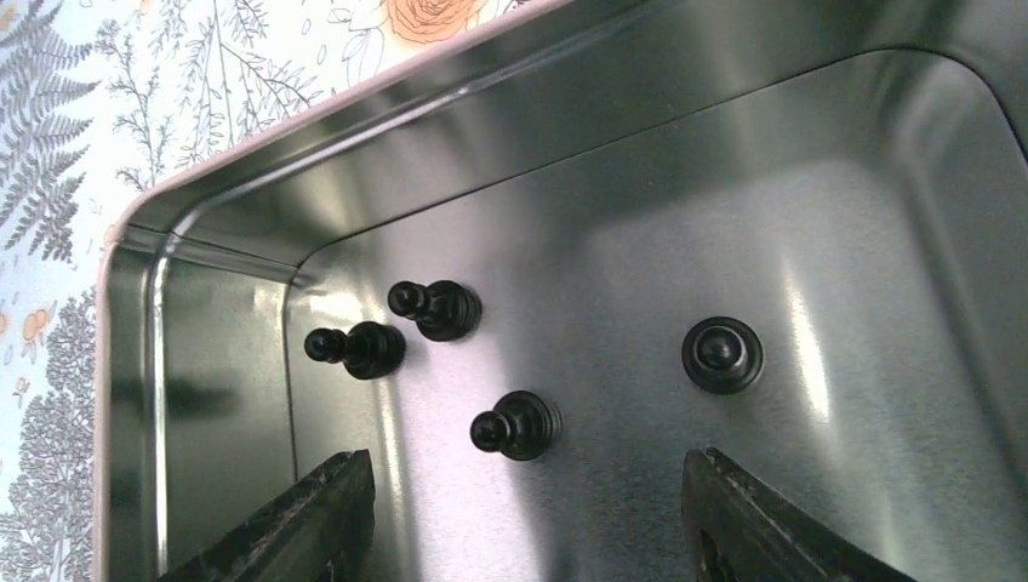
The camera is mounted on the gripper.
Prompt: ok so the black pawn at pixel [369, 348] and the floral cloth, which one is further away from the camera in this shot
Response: floral cloth

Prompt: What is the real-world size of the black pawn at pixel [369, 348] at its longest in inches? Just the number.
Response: 1.0

